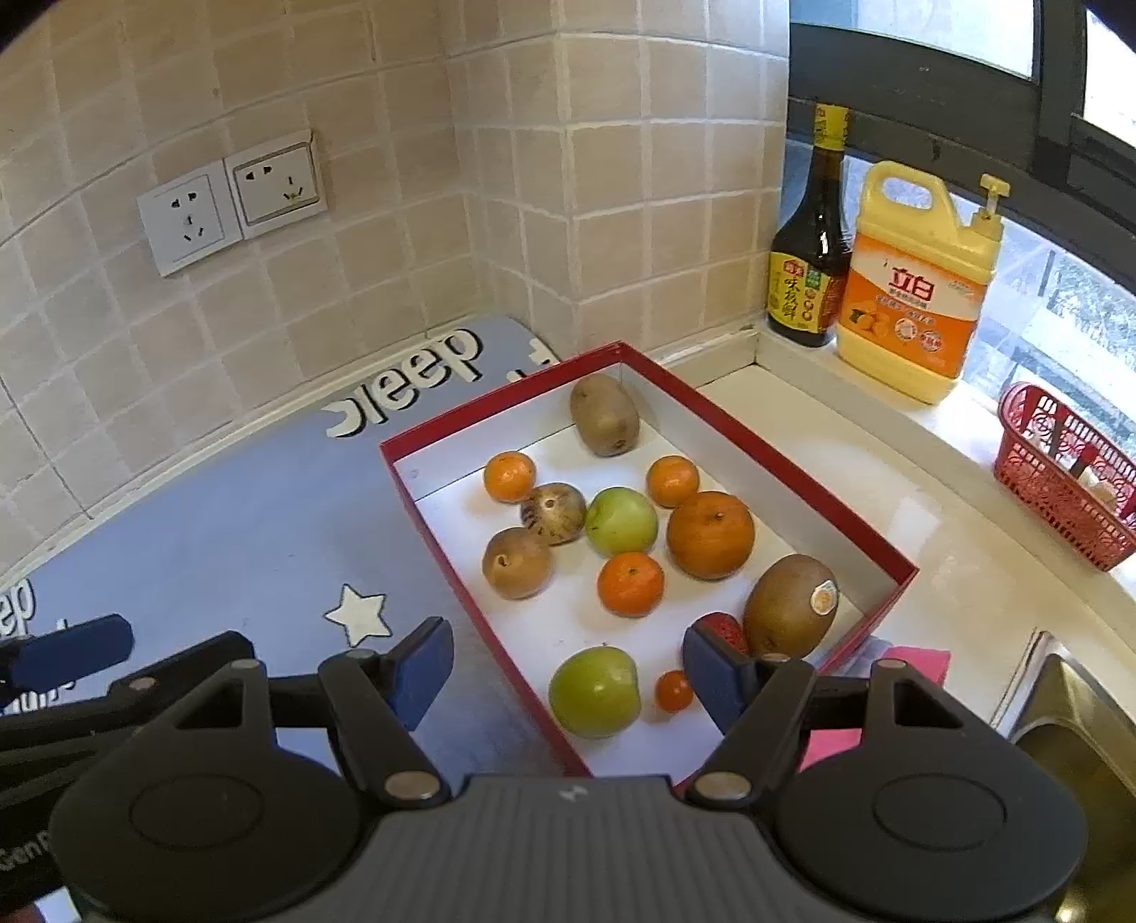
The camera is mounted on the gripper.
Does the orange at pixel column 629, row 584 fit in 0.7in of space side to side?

no

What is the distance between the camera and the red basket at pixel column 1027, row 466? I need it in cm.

roughly 33.5cm

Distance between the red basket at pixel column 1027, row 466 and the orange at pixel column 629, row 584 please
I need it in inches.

roughly 14.6in

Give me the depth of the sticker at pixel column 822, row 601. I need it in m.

roughly 0.278m

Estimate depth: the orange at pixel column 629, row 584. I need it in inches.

roughly 12.6in

